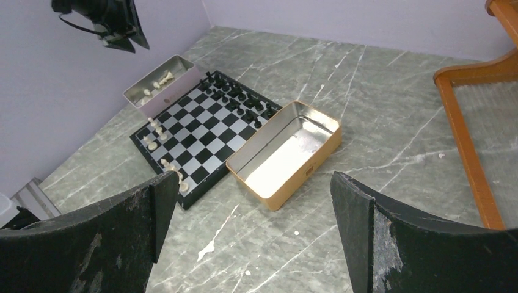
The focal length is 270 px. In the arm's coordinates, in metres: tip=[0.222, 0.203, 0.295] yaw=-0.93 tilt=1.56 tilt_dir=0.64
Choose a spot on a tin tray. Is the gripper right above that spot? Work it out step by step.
Tin tray: at (290, 146)
Going straight down, the gripper lands at: (312, 286)
Error right in the image: about -0.013 m
Error up in the image: about 0.243 m
Image right, in the arm's axes = (cos(yaw), sin(yaw)) = (cos(-0.93), sin(-0.93)) = (0.598, -0.802)
Image up, in the arm's axes = (-sin(yaw), cos(yaw)) = (0.802, 0.598)
Move = error right * image right + error up * image up = -0.013 * (0.598, -0.802) + 0.243 * (0.802, 0.598) = (0.187, 0.156) m
Target = tip + move = (0.222, 0.203) + (0.187, 0.156) = (0.409, 0.359) m
Length of the move = sqrt(0.187^2 + 0.156^2) = 0.244 m
Lined up (within 0.02 m)? 0.244 >= 0.02, so no
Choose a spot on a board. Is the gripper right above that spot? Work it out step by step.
Board: at (207, 131)
Going straight down, the gripper lands at: (312, 286)
Error right in the image: about -0.190 m
Error up in the image: about 0.311 m
Image right, in the arm's axes = (cos(yaw), sin(yaw)) = (cos(-0.93), sin(-0.93)) = (0.598, -0.802)
Image up, in the arm's axes = (-sin(yaw), cos(yaw)) = (0.802, 0.598)
Move = error right * image right + error up * image up = -0.190 * (0.598, -0.802) + 0.311 * (0.802, 0.598) = (0.136, 0.338) m
Target = tip + move = (0.222, 0.203) + (0.136, 0.338) = (0.358, 0.541) m
Length of the move = sqrt(0.136^2 + 0.338^2) = 0.364 m
Lined up (within 0.02 m)? 0.364 >= 0.02, so no
